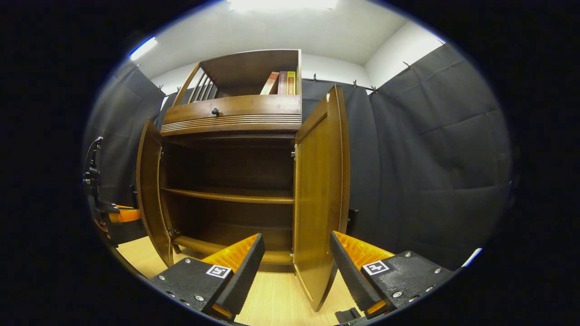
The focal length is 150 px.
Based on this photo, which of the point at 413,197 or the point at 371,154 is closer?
the point at 413,197

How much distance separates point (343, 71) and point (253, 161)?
2.196 metres

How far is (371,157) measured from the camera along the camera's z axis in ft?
3.163

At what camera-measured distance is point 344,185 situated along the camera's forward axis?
0.495 feet

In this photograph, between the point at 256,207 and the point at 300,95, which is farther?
the point at 256,207

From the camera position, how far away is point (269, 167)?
79.1 centimetres

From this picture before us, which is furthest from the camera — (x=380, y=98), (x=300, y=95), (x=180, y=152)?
(x=380, y=98)

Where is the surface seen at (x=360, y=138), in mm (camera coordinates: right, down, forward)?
(524, -242, 994)

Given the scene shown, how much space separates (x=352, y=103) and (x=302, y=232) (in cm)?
117.5

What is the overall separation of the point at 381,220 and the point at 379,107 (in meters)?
1.035

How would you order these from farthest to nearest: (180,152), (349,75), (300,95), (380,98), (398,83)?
(349,75) > (380,98) > (398,83) > (180,152) > (300,95)

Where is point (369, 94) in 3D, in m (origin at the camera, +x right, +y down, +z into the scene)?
(0.759, -0.783, 1.091)

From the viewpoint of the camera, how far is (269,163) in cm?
79.3

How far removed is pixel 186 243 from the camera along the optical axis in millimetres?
421

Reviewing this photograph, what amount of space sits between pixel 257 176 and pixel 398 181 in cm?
90.3

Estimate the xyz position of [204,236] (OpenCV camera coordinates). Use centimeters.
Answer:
(-43.1, 39.4, 55.1)

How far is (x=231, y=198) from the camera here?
414mm

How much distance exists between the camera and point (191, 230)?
1.870ft

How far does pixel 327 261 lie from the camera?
0.532 feet

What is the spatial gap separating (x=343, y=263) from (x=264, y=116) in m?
0.468

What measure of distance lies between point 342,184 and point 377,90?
1.391 m

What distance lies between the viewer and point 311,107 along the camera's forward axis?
1.040 meters

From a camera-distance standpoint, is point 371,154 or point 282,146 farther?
point 371,154
